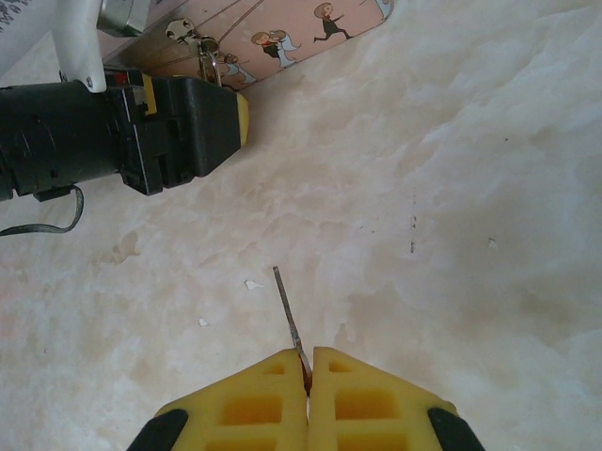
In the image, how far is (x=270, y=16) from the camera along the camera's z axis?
23.7cm

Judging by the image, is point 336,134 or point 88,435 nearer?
point 336,134

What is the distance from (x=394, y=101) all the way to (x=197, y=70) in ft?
0.503

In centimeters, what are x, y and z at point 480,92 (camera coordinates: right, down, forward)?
(9.9, -7.6, 20.3)

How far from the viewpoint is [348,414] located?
0.240 ft

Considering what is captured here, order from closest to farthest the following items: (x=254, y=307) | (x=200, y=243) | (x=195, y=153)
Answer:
1. (x=195, y=153)
2. (x=254, y=307)
3. (x=200, y=243)

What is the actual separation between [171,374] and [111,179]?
0.728ft

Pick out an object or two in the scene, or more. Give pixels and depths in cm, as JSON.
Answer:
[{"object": "padlock", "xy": [210, 59], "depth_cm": 26.3}, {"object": "thin key", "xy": [286, 305], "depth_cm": 23.5}]

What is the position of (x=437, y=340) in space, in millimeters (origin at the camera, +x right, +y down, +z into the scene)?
(69, 56, 187)

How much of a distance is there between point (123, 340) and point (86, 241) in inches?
5.20

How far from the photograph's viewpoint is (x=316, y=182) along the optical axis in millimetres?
248

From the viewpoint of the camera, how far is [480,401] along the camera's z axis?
17.1 centimetres

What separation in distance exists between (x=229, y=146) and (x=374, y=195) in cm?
10.1

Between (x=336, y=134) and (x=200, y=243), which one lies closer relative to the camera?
(x=336, y=134)

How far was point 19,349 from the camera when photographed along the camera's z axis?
1.369 feet

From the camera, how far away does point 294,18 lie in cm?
23.9

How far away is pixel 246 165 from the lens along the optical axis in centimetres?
28.7

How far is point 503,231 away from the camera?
18.2 centimetres
